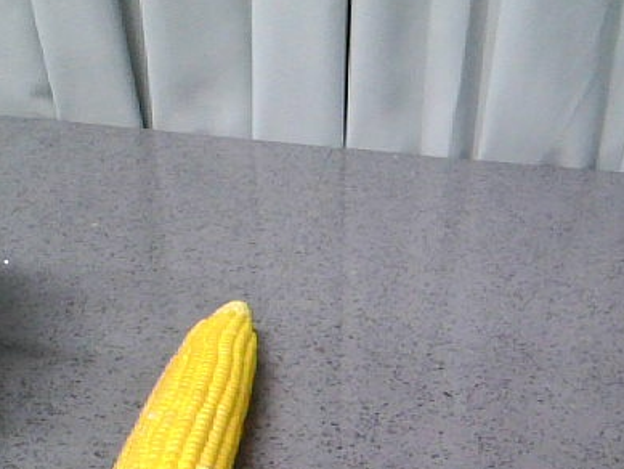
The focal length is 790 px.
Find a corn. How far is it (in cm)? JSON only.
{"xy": [182, 442], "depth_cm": 35.6}
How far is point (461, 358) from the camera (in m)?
0.499
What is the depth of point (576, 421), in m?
0.455
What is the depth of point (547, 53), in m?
0.707
